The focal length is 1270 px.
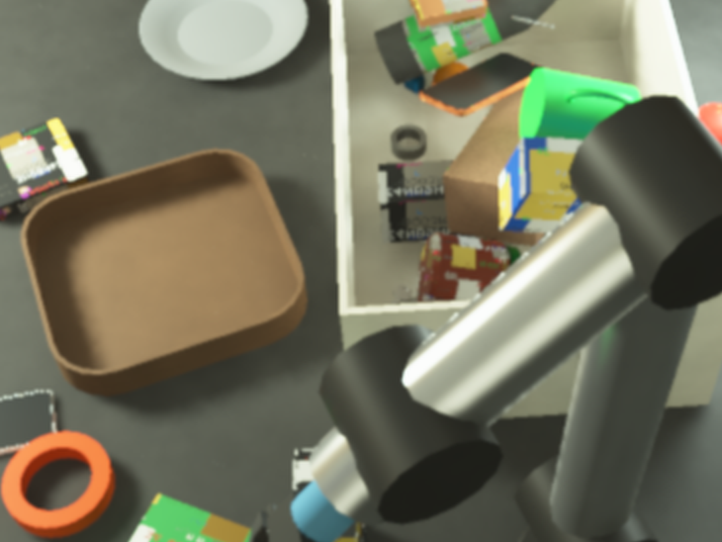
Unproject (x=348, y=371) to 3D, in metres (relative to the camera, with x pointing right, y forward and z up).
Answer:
(-0.008, 0.909, -0.071)

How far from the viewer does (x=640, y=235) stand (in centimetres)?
79.2

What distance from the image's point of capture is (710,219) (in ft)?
2.503

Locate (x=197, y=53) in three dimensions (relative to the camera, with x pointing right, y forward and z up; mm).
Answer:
(-226, 1788, 303)

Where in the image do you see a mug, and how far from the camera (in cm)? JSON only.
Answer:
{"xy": [569, 104], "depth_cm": 139.4}

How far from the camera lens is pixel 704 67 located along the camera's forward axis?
5.679 ft

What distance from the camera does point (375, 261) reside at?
1556 millimetres

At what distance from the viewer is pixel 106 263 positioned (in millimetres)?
1576

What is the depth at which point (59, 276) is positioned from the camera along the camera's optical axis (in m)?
1.568

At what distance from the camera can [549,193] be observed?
4.125 feet

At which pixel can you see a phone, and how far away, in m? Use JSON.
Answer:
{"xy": [480, 83], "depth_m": 1.540}

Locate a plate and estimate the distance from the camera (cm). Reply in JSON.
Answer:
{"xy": [223, 23], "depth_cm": 182.3}

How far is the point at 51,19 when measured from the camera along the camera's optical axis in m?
1.851
